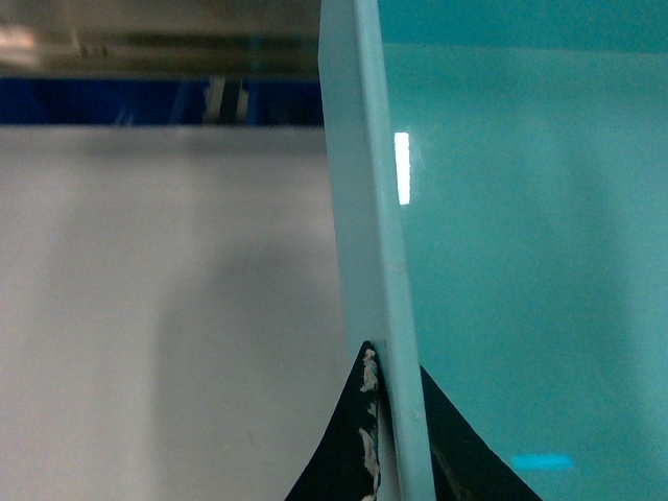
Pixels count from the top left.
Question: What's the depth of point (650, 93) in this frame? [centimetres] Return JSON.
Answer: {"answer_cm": 20.4}

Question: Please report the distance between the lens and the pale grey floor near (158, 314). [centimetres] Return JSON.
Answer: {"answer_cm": 29.8}

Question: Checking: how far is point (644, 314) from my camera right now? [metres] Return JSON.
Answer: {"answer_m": 0.185}

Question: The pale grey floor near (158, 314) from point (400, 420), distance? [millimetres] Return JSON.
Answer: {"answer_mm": 268}

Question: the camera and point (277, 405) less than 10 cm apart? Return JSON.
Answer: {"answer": false}

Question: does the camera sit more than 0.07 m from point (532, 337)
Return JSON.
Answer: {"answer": true}

